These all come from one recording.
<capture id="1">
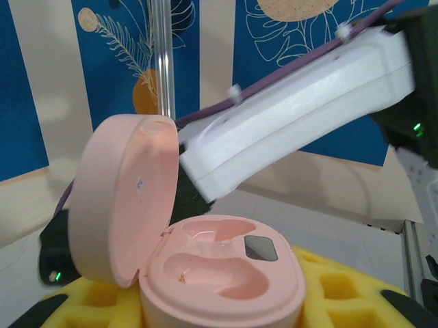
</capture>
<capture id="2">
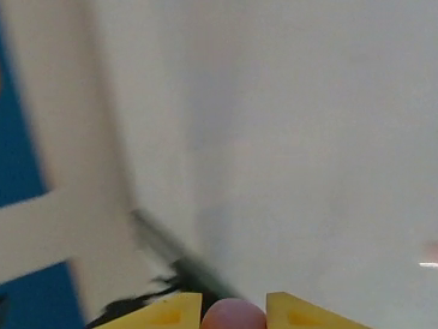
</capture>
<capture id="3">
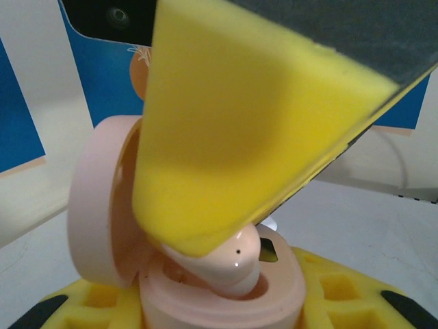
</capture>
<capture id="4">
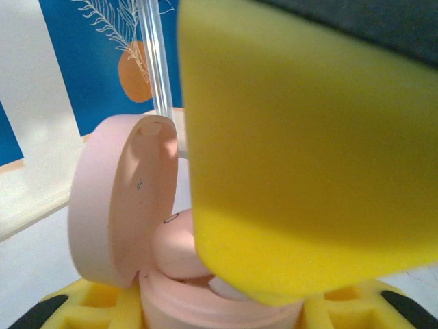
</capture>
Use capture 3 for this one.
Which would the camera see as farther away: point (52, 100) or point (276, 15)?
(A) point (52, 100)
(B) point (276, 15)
(A) point (52, 100)
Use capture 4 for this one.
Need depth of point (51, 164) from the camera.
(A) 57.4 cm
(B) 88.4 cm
(A) 57.4 cm
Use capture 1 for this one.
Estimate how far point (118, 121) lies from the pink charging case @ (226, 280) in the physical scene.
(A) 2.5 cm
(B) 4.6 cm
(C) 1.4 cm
(B) 4.6 cm
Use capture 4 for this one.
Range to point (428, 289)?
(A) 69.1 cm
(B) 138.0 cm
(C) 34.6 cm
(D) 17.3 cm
(C) 34.6 cm
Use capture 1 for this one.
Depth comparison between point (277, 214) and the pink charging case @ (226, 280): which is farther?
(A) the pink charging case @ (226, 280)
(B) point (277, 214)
(B) point (277, 214)
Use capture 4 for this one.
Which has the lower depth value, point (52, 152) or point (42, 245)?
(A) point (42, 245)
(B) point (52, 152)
(A) point (42, 245)
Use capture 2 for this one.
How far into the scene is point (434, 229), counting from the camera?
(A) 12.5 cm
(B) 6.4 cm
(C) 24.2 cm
(C) 24.2 cm
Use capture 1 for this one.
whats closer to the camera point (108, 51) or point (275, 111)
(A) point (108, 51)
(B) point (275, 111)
(B) point (275, 111)
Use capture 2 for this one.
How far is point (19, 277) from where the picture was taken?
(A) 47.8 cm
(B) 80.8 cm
(B) 80.8 cm
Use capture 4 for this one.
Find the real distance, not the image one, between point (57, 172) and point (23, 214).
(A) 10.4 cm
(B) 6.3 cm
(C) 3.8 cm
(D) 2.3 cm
(A) 10.4 cm
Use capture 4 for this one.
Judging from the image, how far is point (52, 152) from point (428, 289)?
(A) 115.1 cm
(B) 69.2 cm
(B) 69.2 cm
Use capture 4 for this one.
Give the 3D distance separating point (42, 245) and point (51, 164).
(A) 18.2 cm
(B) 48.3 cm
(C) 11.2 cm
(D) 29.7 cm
(A) 18.2 cm
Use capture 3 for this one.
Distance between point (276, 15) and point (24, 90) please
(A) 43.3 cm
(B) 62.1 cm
(B) 62.1 cm
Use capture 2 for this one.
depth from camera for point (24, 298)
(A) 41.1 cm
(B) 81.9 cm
(B) 81.9 cm
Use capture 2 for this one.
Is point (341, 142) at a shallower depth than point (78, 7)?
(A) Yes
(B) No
(A) Yes
